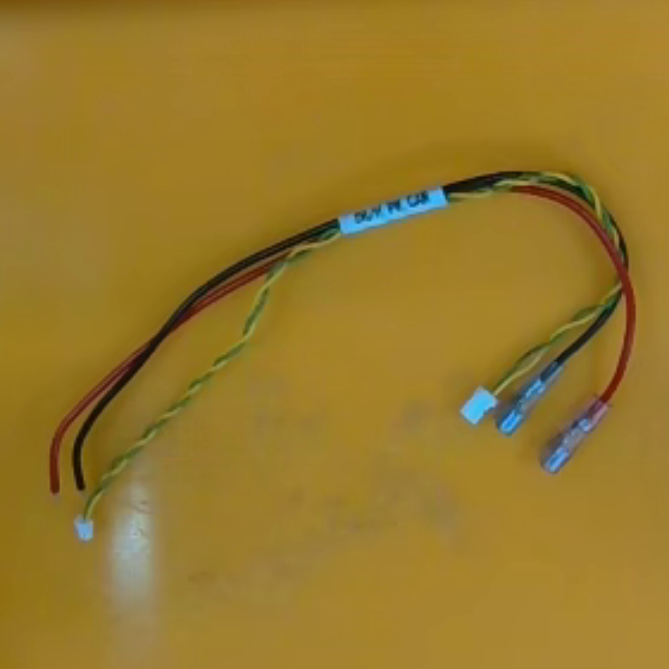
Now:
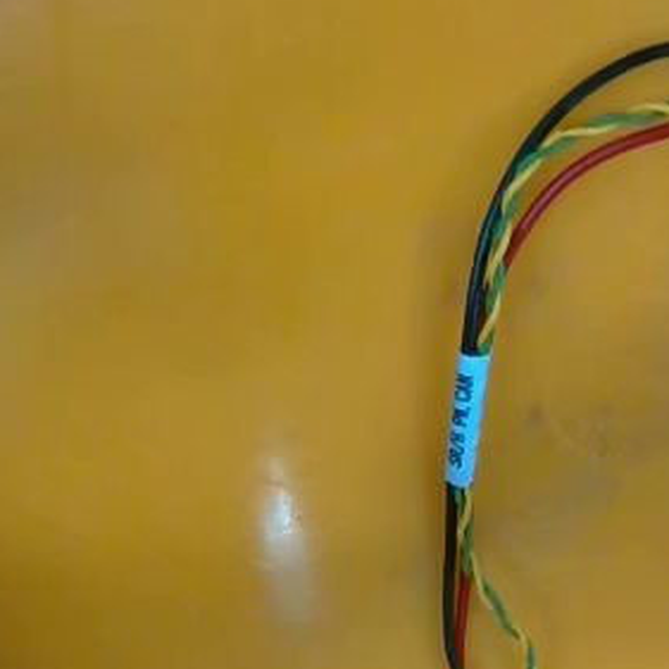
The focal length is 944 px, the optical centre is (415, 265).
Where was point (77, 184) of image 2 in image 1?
[57, 315]
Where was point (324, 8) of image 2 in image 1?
[217, 256]
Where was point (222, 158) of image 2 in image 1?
[143, 319]
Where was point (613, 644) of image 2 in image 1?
[324, 652]
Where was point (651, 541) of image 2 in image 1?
[356, 589]
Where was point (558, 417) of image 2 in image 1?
[310, 502]
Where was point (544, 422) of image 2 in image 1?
[301, 503]
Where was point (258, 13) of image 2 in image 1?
[180, 251]
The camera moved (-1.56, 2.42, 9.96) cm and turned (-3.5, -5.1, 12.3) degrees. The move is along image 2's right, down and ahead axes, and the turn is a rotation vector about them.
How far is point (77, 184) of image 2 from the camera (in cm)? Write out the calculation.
Same point in image 1: (57, 315)
Lens distortion: small
With the camera's turn undone = (57, 315) rotated by (3.5, 5.1, -12.3) degrees = (163, 321)
Parallax in y = 321 - 184 = 137 px
Pixels from centre = 321 - 265 = 56 px
Depth = (focal length × move down - pixels from centre × move ahead) / parallax = (944 × 2.42 - 56 × 9.96) / 137 = (2284.48 - 557.76) / 137 = 1726.72 / 137 = 12.6 cm
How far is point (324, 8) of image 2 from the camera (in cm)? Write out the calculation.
Same point in image 1: (217, 256)
Lens distortion: small
With the camera's turn undone = (217, 256) rotated by (3.5, 5.1, -12.3) degrees = (299, 232)
Parallax in y = 232 - 8 = 224 px
Pixels from centre = 232 - 265 = -33 px
Depth = (focal length × move down - pixels from centre × move ahead) / parallax = (944 × 2.42 - (-33) × 9.96) / 224 = (2284.48 - (-328.68)) / 224 = 2613.16 / 224 = 11.7 cm
